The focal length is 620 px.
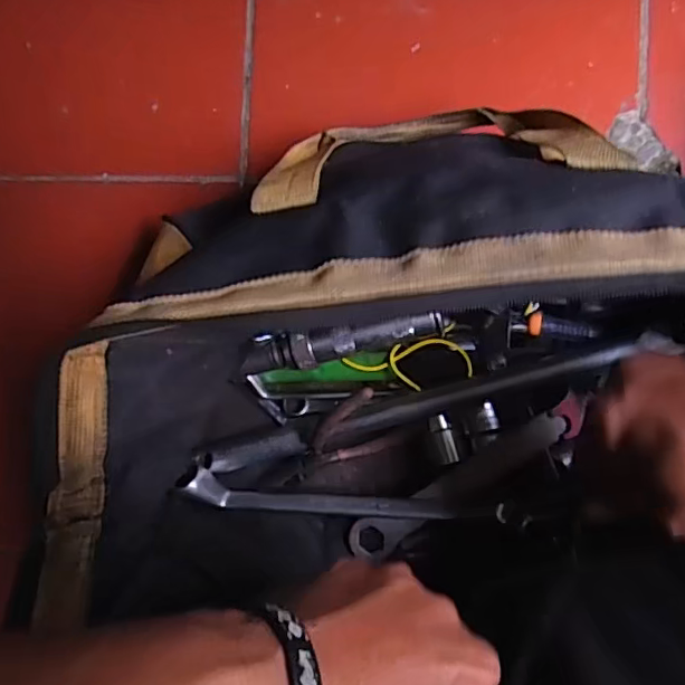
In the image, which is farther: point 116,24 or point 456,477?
point 116,24

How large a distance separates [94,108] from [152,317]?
0.295 meters

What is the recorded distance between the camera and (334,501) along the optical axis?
438mm

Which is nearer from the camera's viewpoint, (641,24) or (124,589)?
(124,589)

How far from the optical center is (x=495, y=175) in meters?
0.321

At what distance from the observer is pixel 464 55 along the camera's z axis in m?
0.480

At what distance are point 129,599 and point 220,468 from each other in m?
0.155

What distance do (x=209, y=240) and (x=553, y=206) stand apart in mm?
195

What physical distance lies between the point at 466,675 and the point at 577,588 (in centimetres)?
11.9

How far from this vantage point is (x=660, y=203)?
29.9 centimetres

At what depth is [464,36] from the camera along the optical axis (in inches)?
18.90

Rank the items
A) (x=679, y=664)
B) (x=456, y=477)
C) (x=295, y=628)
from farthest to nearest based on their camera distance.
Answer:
(x=456, y=477) > (x=679, y=664) > (x=295, y=628)

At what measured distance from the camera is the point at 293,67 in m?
0.498

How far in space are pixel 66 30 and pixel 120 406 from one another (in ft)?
1.195

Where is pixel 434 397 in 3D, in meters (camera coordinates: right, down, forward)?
(0.061, 0.037, 0.419)

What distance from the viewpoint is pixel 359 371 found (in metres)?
0.442

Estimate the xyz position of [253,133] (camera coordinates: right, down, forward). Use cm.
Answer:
(-7.1, -16.7, 49.9)

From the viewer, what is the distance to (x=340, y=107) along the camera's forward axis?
0.493m

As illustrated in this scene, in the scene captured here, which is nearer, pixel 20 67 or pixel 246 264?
pixel 246 264

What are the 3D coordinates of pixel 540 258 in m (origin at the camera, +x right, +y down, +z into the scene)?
(0.093, -0.039, 0.292)

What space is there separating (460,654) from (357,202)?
22.1 cm

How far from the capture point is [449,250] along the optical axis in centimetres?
30.3

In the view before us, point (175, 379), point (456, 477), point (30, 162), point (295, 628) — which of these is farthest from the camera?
point (30, 162)
